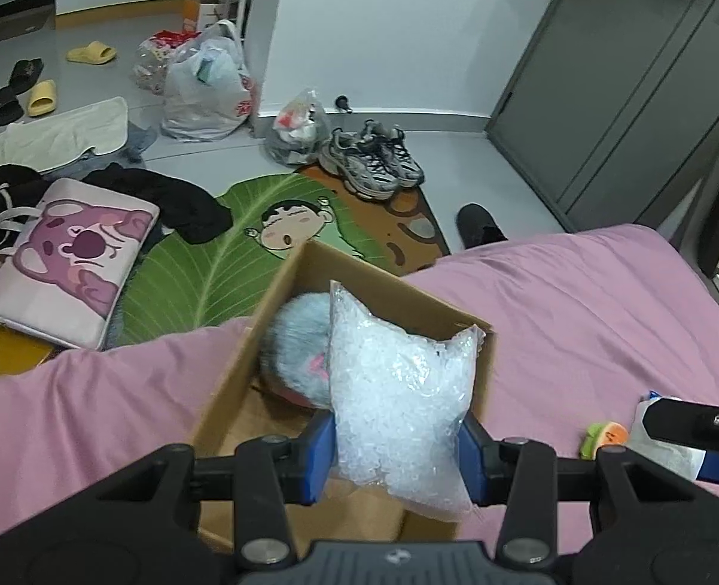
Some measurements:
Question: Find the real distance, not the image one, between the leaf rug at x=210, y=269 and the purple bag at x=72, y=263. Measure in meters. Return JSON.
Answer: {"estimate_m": 0.303}

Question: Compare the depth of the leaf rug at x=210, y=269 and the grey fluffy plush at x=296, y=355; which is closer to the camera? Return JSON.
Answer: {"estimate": "grey fluffy plush"}

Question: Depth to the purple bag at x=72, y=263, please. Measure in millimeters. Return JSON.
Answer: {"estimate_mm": 724}

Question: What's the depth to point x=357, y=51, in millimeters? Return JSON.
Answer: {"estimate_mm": 1145}

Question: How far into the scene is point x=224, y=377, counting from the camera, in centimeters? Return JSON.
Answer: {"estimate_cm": 22.8}

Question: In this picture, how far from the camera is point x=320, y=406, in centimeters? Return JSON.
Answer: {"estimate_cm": 26.7}

